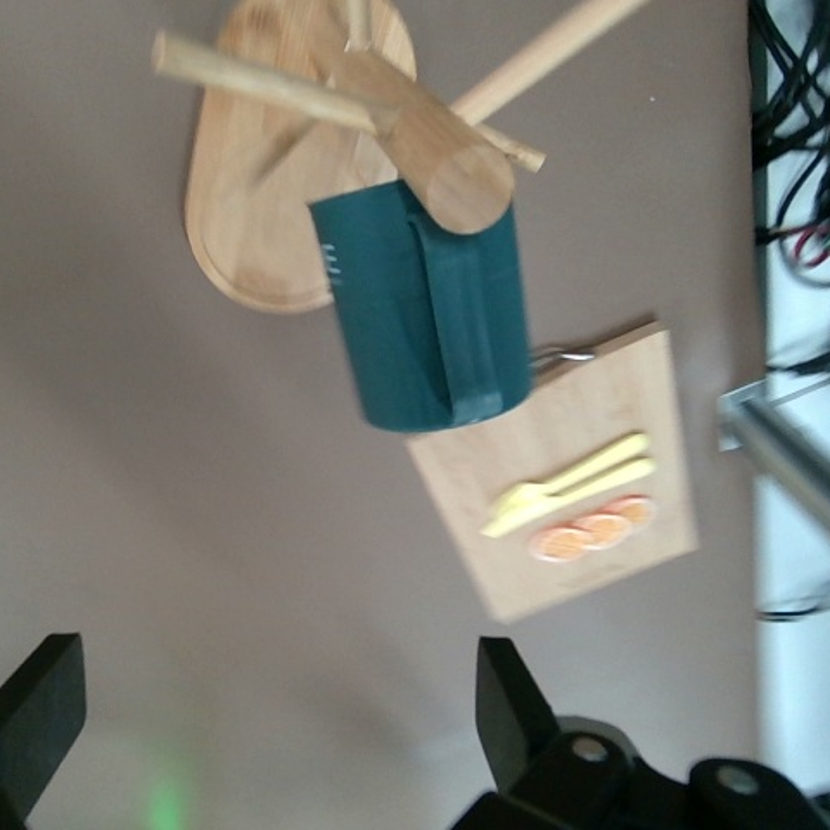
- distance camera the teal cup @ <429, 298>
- The camera is 0.203 metres from the teal cup @ <429, 298>.
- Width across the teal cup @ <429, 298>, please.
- It measures about 0.058 metres.
